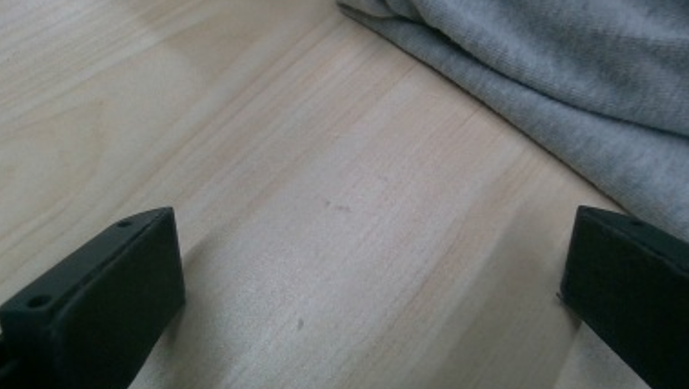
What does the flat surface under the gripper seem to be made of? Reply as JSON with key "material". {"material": "wood"}
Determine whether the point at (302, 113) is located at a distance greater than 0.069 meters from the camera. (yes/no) yes
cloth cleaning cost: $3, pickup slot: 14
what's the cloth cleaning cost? $3
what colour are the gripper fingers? black
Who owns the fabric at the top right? can't tell from the photo
